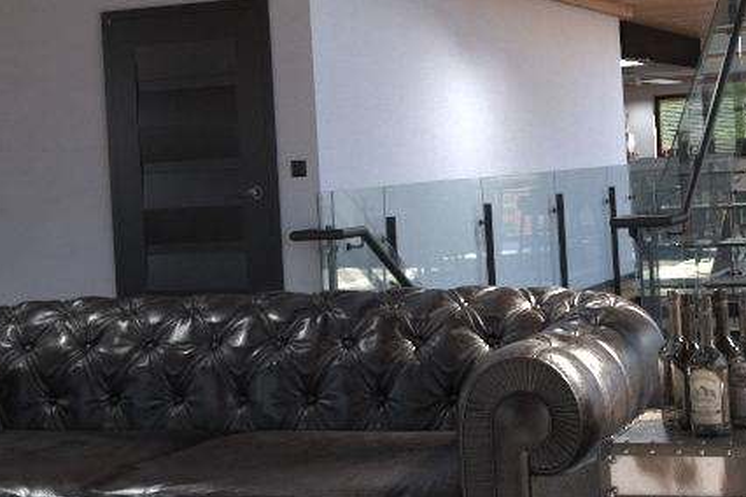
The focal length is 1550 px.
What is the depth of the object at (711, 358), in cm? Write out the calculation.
Edges: (704, 293), (712, 436)
Actual span ~ 29.7 cm
Span in the image = sqrt((712 - 704)**2 + (436 - 293)**2) = 143 px
Depth = focal length * actual span / span in the image = 1550 * 29.7 / 143 = 321.9 cm
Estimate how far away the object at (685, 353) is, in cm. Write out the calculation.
Edges: (690, 292), (678, 427)
Actual span ~ 29.2 cm
Span in the image = sqrt((690 - 678)**2 + (427 - 292)**2) = 136 px
Depth = focal length * actual span / span in the image = 1550 * 29.2 / 136 = 332.8 cm
